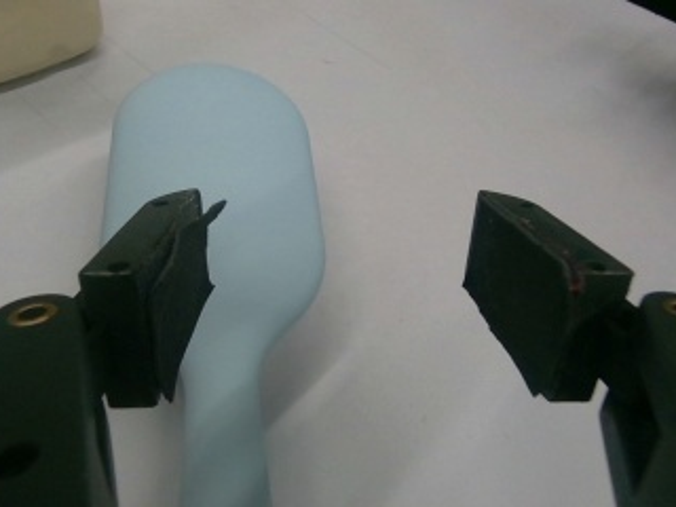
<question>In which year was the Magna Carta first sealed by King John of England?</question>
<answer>1215</answer>
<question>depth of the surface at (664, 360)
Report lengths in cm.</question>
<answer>Close to 6.4 cm.</answer>
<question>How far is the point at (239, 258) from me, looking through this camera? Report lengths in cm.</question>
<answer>It's 14.0 cm away.</answer>
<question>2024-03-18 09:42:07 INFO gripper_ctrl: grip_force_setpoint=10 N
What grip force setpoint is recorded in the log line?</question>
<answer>10 N</answer>
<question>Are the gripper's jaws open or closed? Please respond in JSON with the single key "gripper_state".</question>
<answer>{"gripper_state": "open"}</answer>
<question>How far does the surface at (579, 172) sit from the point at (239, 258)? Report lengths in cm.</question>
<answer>About 21.5 cm apart.</answer>
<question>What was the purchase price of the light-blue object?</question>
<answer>The photo cannot show its price.</answer>
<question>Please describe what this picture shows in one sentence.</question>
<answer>The picture shows a light-blue object with a broad, rounded head and a narrower handle lying on a pale surface, viewed between the two dark, parted jaws of a gripper.</answer>
